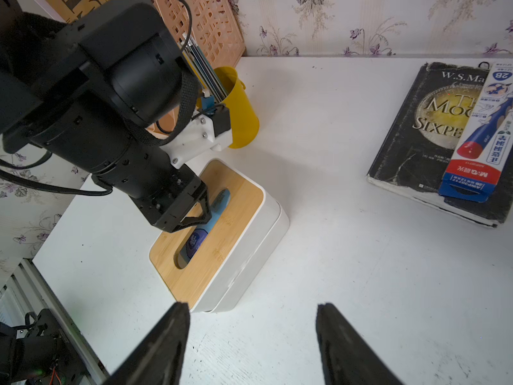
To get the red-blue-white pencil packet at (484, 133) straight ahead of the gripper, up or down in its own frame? Move the gripper up.
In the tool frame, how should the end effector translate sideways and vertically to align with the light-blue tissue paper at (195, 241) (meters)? The gripper should go 0.072 m to the left and 0.097 m down.
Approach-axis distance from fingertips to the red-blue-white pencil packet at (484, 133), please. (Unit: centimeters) 21.7 cm more.
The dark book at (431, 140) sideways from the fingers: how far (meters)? Best guess: 0.264 m to the right.
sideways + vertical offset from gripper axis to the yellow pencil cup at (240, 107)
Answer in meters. In the tool frame, pointing the fingers straight at the yellow pencil cup at (240, 107) calls for a shift of 0.018 m to the left and 0.039 m up.
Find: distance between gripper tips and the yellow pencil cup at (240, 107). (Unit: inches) Something like 14.3 in.
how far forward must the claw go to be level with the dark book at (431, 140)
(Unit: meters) About 0.251 m along the axis.
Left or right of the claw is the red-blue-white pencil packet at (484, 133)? Right, as far as I can tell.
